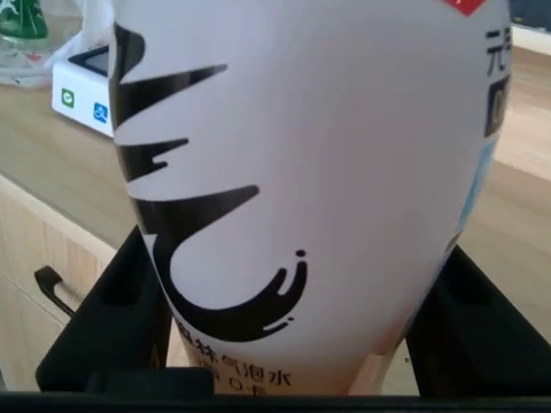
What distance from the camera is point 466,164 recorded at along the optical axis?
6.2 cm

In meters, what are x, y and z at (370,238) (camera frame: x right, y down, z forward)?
(0.015, 0.005, 0.063)

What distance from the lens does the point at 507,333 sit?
0.244ft

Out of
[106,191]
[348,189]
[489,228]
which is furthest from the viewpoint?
[489,228]

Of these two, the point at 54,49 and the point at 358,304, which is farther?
the point at 54,49

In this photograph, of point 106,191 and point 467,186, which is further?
point 106,191

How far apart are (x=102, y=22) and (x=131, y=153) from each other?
527 mm

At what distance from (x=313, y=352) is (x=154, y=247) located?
0.124 feet

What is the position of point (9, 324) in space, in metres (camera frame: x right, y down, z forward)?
(-0.337, 0.150, 0.457)

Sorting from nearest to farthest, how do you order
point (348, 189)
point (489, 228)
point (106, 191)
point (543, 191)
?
point (348, 189) → point (106, 191) → point (489, 228) → point (543, 191)

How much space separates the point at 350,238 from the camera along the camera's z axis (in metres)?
0.062

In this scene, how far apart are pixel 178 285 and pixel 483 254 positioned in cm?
34.5

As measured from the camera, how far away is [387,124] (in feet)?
0.180

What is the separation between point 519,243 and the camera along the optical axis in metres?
0.377

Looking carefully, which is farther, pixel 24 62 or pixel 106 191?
pixel 24 62

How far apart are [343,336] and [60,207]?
0.273 m

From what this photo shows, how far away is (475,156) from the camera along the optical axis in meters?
0.063

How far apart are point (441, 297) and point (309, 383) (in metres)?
0.034

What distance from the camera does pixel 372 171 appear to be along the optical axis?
2.27 inches

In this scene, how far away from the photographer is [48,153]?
0.329 m

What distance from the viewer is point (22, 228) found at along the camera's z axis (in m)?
0.298

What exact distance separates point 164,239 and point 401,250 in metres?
0.042

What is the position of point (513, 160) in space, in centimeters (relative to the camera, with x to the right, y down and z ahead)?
(32.7, -6.4, 53.5)
